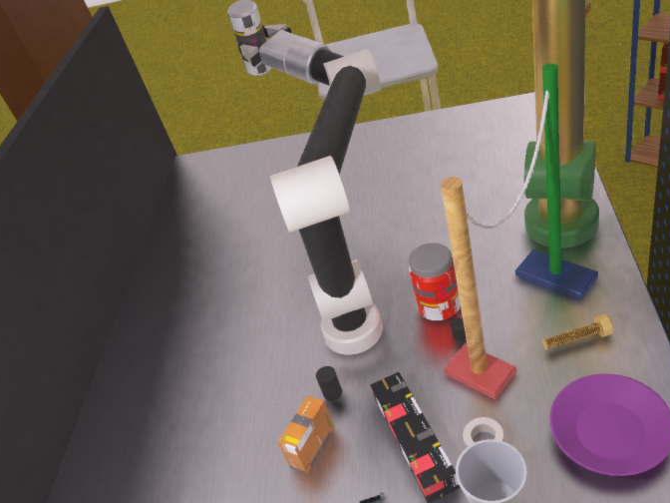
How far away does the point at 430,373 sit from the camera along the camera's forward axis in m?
1.004

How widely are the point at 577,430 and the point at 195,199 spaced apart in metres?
0.932

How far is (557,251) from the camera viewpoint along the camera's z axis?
3.403ft

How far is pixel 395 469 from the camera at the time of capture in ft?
2.965

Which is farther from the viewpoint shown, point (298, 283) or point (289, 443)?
point (298, 283)

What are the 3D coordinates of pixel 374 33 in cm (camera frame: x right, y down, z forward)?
(15.7, -86.9, 274.0)

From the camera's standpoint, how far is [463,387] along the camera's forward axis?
97.2cm

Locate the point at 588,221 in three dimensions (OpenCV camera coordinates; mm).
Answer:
(414, -50, 1110)

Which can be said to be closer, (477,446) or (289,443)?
(477,446)

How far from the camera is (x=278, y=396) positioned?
104.0 centimetres

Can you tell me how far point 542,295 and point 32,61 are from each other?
164.3 centimetres

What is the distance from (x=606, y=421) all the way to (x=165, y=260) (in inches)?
33.72

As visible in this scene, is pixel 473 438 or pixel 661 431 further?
pixel 473 438

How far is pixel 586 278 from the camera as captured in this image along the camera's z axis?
104.7cm

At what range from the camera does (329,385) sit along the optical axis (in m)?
0.987

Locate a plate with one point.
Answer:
[612,424]

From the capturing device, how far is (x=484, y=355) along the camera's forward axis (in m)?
0.944

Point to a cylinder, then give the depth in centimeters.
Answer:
(458, 329), 102.0 centimeters

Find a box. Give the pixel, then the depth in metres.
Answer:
(306,434), 0.909 metres

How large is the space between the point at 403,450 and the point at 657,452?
30.9 centimetres

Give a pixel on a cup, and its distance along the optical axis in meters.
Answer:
(492, 472), 0.846 meters
